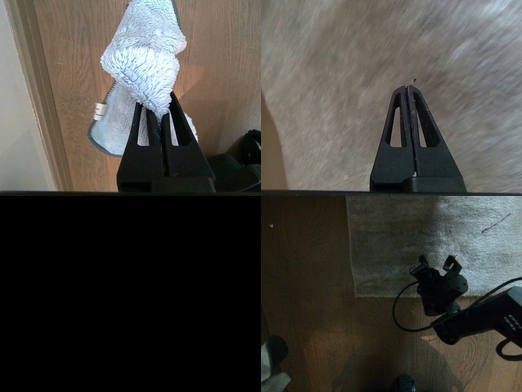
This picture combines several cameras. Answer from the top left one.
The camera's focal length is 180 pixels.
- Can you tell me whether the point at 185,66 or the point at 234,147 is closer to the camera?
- the point at 185,66
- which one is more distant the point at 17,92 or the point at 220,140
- the point at 220,140
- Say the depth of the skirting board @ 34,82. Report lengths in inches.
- 17.2 inches
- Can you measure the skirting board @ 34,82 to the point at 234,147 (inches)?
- 23.6 inches
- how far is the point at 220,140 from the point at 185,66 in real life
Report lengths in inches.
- 10.4 inches
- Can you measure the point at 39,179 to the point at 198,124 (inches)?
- 18.5 inches
